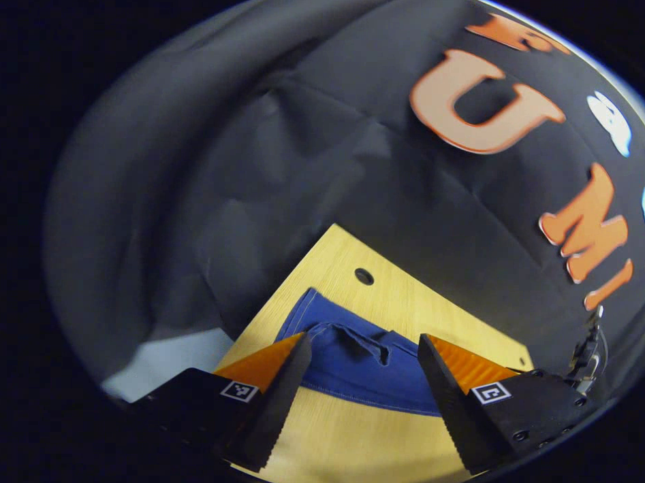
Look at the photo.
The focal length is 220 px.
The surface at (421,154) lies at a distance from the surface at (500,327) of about 795 mm.
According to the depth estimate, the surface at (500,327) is 581 mm from the camera.
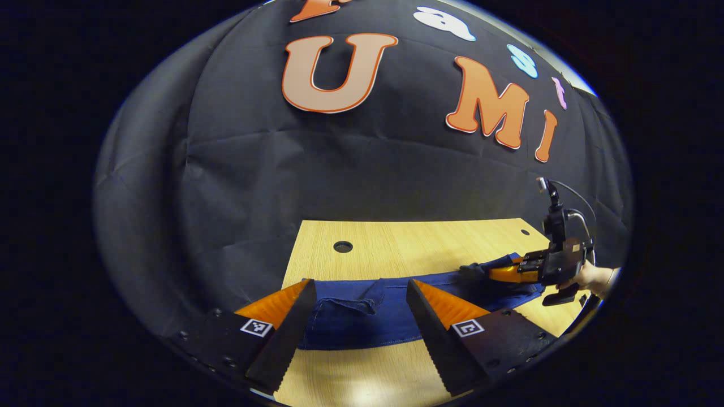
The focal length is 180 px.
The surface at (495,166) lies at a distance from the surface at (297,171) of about 707 mm.
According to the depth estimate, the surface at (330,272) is 427 mm from the camera.
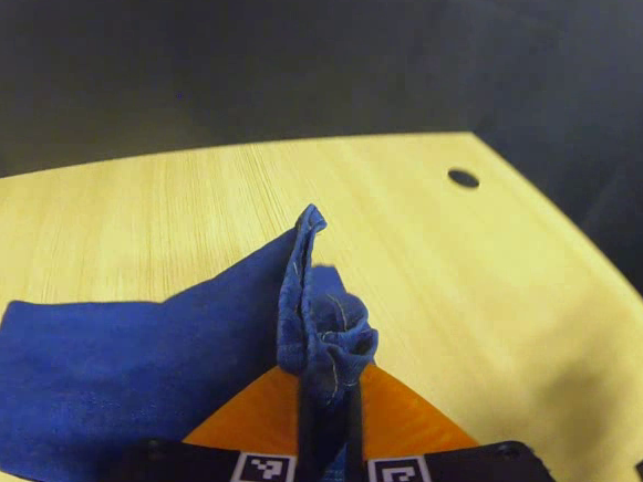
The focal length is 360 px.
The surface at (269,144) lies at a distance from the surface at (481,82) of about 388 mm.
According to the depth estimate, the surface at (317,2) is 338 mm from the camera.
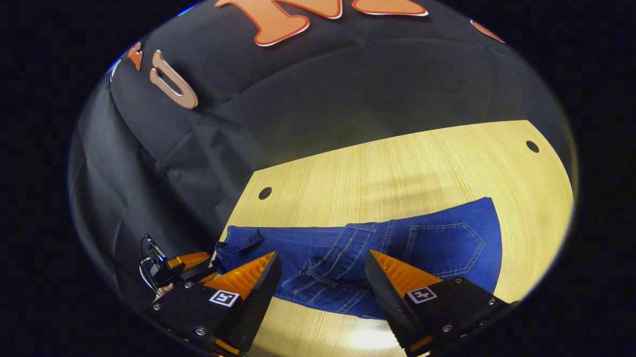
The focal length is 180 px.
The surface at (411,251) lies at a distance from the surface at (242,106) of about 532 mm.
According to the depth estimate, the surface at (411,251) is 205 mm from the camera.
